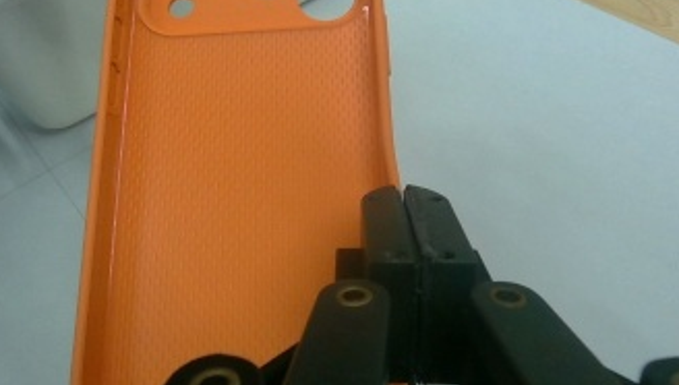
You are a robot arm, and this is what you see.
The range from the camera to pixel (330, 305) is 71 millimeters.
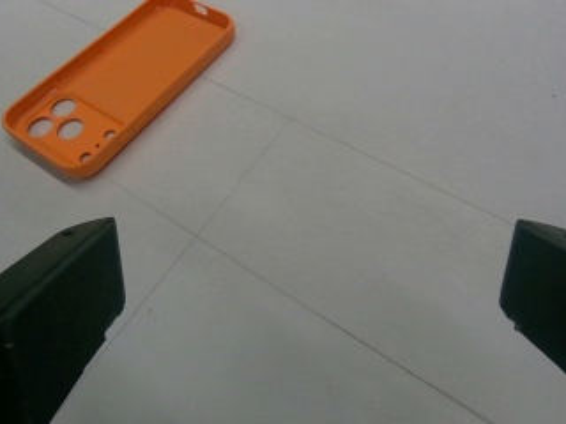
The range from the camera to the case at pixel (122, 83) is 251 millimeters.
